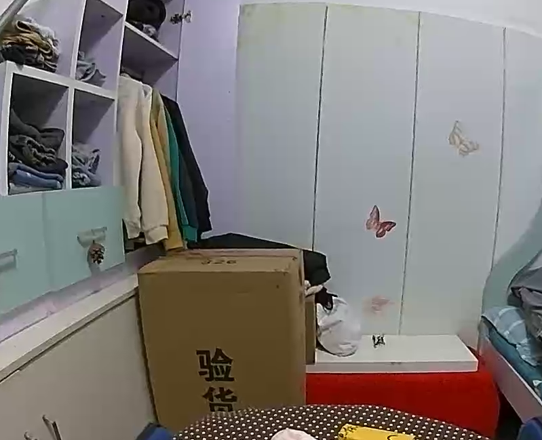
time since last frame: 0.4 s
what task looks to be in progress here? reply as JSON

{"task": "unclear", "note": "no gripper or manipulation visible, just a view of a room with clothes storage and a large box"}

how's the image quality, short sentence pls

Evenly lit and readable, but a bit soft on fine detail.

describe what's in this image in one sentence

A bedroom corner with a big cardboard box in front of white panels with butterfly decals, open shelves and hanging clothes on the left, a polka-dot surface at the bottom and part of a bed on the right.

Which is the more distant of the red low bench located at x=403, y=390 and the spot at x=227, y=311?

I think the red low bench located at x=403, y=390.

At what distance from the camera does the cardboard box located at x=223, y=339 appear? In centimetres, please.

111.0 centimeters.

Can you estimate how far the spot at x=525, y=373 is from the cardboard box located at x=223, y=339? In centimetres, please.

105.1 centimeters or so.

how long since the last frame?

0.4 s

